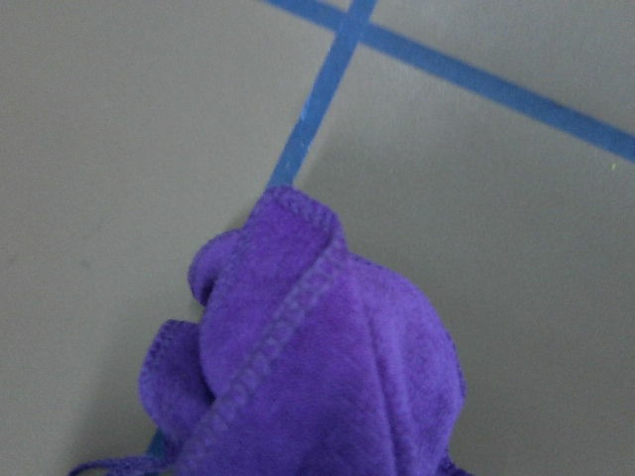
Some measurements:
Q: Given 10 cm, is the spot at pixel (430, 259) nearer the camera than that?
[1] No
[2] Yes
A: 1
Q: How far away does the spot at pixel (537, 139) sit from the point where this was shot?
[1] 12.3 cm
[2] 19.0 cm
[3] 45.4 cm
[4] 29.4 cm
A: 2
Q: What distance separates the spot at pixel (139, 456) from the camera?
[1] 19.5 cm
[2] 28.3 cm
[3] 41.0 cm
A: 1
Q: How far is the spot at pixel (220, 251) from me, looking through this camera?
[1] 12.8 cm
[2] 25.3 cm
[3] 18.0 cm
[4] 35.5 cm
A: 3
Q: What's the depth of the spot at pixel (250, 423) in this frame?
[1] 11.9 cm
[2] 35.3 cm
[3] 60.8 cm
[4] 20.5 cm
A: 1
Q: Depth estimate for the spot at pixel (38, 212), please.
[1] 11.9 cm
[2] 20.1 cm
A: 2
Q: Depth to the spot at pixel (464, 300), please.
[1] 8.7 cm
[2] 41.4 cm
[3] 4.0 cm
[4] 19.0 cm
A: 4
